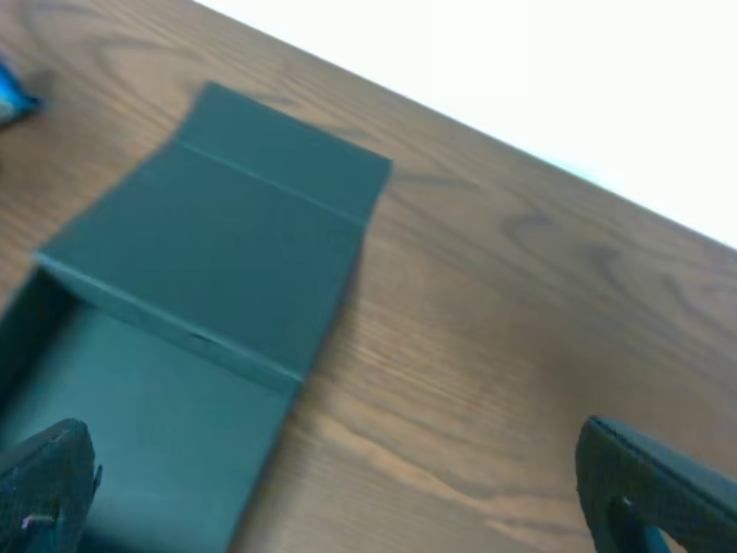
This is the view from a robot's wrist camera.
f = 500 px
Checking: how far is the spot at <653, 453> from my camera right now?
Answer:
The spot at <653, 453> sits about 7.8cm away.
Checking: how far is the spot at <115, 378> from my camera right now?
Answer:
The spot at <115, 378> sits about 37.4cm away.
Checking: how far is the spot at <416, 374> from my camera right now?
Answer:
The spot at <416, 374> sits about 42.9cm away.
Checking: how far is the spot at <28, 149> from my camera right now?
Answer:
The spot at <28, 149> sits about 41.8cm away.
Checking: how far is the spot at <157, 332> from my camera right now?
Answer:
The spot at <157, 332> sits about 36.9cm away.
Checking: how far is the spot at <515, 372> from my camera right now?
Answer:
The spot at <515, 372> sits about 44.9cm away.
